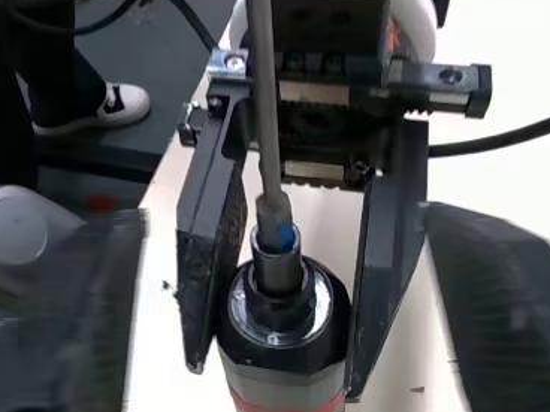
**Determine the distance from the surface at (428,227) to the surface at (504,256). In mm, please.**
20 mm

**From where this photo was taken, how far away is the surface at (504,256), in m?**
0.079 m

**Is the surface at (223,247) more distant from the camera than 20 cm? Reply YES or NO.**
NO

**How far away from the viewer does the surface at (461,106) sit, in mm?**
163 mm

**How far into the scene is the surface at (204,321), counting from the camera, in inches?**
5.3 in

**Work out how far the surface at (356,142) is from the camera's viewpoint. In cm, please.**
16.8 cm

